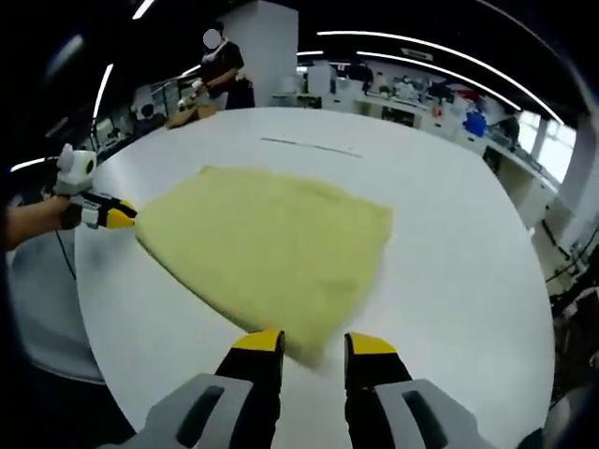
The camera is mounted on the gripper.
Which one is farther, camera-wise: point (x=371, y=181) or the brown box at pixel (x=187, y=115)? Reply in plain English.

Between the brown box at pixel (x=187, y=115) and point (x=371, y=181), the one that lies farther from the camera is the brown box at pixel (x=187, y=115).

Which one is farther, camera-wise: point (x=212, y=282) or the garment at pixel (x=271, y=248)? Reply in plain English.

Between the garment at pixel (x=271, y=248) and point (x=212, y=282), the one that lies farther from the camera is the garment at pixel (x=271, y=248).

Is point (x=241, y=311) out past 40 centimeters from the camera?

No.

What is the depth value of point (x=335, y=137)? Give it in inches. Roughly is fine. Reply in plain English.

From where the picture was taken, point (x=335, y=137) is about 20 inches away.

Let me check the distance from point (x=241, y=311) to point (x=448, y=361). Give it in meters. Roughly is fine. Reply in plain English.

Going straight from point (x=241, y=311) to point (x=448, y=361) covers 0.19 meters.

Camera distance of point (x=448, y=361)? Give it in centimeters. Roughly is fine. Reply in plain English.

Along the camera's viewing axis, point (x=448, y=361) is 12 centimeters out.

